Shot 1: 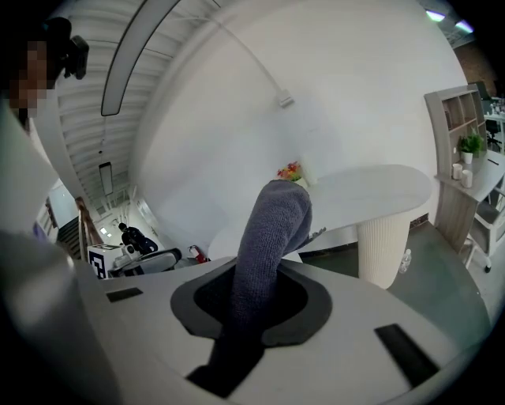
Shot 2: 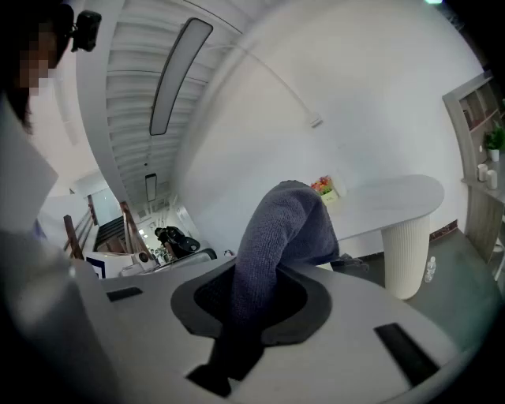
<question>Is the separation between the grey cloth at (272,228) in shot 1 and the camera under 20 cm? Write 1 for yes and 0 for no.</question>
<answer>1</answer>
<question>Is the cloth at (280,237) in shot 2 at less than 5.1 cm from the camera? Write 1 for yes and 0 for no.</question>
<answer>0</answer>
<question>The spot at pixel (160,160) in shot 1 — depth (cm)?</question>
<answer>~135.7 cm.</answer>
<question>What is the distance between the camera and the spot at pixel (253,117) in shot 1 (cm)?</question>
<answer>~75.2 cm.</answer>
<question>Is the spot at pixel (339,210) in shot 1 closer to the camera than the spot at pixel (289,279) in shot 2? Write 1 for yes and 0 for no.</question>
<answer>0</answer>
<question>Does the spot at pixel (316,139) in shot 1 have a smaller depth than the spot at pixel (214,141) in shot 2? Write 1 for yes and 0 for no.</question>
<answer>1</answer>
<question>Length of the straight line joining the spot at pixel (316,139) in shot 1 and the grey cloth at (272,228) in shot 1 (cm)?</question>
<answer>~81.5 cm.</answer>
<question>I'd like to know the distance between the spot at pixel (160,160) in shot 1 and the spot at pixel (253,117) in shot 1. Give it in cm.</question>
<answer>~141.2 cm.</answer>
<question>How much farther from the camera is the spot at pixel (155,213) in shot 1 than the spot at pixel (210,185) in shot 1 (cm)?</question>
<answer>~100.4 cm.</answer>
